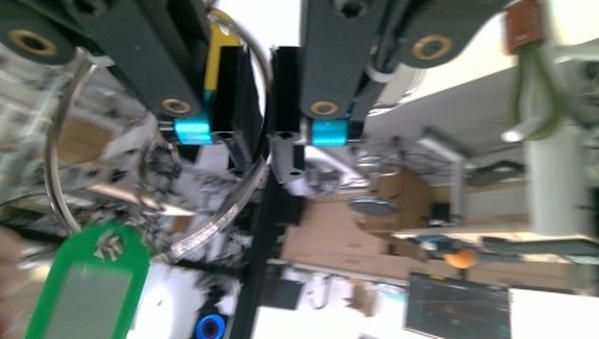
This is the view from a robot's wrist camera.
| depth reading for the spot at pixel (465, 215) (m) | 1.81 |
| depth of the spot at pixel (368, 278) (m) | 2.81 |
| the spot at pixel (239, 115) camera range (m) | 0.08 |
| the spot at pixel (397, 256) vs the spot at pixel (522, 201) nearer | spot at pixel (522, 201) |
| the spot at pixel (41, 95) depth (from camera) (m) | 2.20 |
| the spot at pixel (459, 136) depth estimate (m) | 1.79 |
